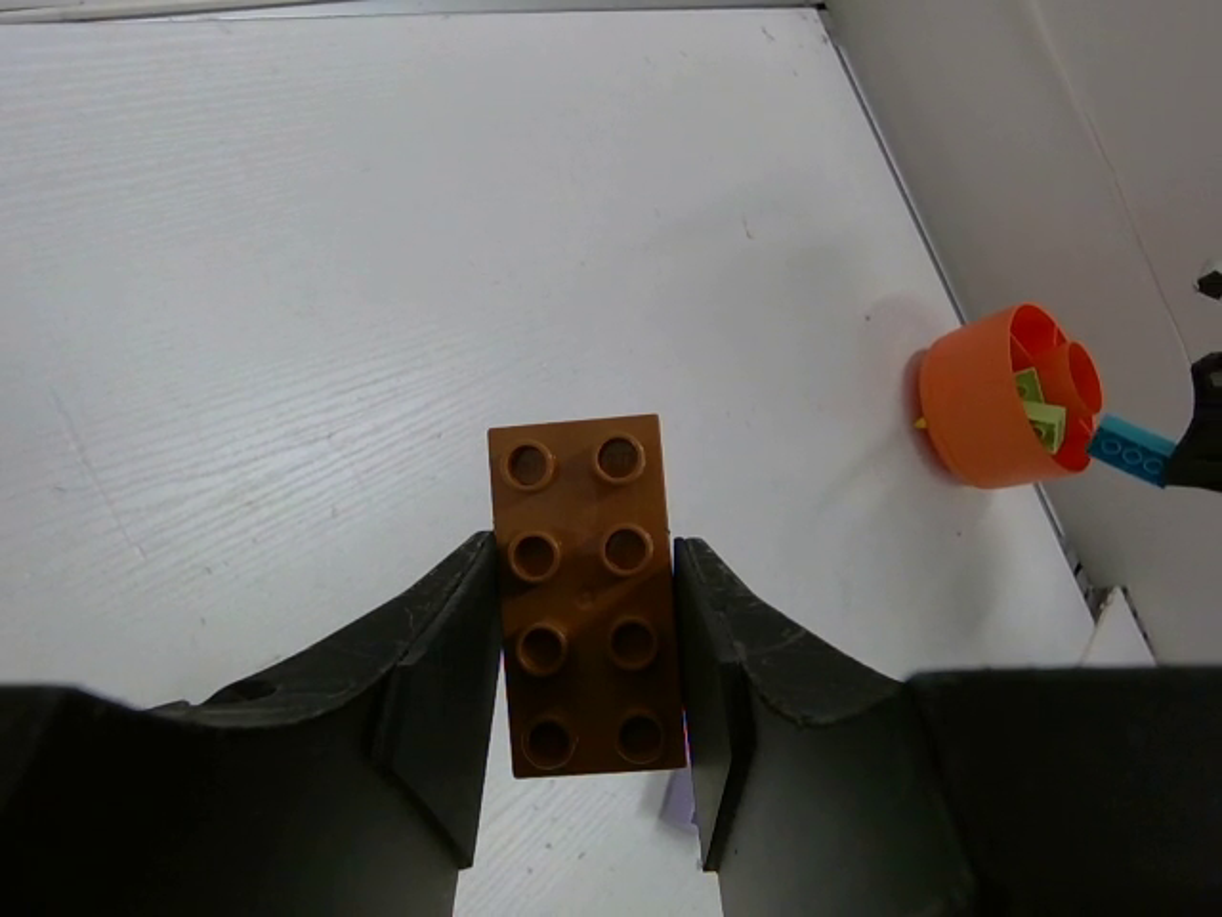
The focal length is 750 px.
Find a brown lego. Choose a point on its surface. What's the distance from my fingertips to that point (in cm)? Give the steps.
Where the fingertips would meet: at (587, 550), depth ≈ 14.9 cm
Brown lego: at (579, 488), depth ≈ 14.0 cm
Forward = object depth - fingertip depth = 14.0 - 14.9 = -0.9 cm
Right of the fingertips ≈ -0.1 cm
Down from the fingertips ≈ -1.3 cm
Straight-line distance = √(forward² + right² + down²) = √((-0.9)² + (-0.1)² + (-1.3)²) = 1.6 cm
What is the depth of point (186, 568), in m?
0.288
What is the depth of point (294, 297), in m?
0.339
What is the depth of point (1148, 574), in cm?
81.7
